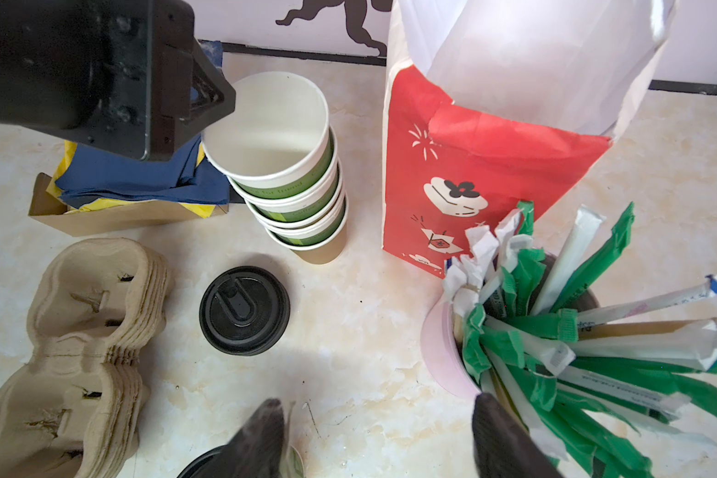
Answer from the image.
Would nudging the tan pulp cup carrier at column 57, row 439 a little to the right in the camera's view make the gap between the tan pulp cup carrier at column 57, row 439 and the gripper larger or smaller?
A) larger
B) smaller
B) smaller
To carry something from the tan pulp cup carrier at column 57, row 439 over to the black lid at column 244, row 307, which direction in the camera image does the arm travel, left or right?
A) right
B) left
A) right
